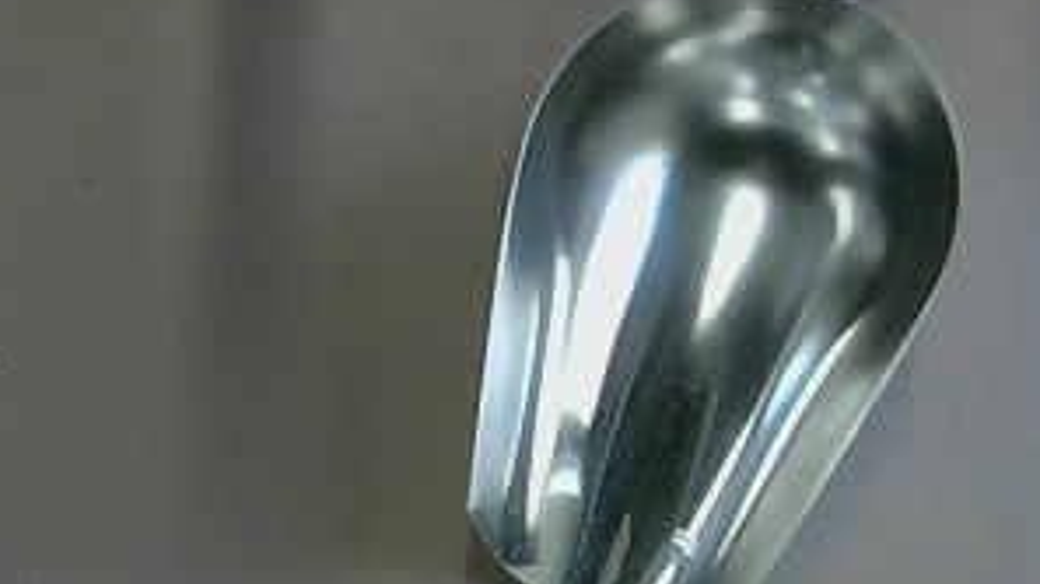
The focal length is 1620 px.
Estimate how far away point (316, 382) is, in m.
0.394
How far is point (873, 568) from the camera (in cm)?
38.9
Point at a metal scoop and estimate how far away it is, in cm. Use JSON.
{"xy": [733, 187], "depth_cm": 38.0}
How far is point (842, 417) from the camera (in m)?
0.381
